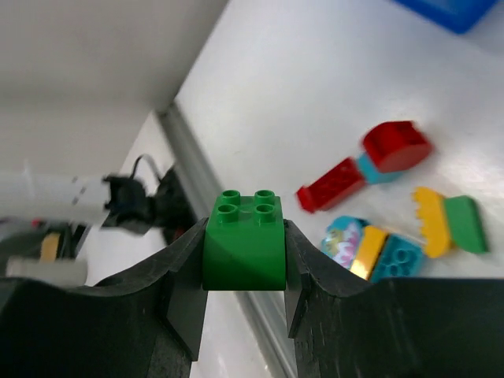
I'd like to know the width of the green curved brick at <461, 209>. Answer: Around 2.5 cm
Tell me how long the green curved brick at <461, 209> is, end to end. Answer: Around 4.5 cm
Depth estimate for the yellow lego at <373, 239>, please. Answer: Around 29.6 cm
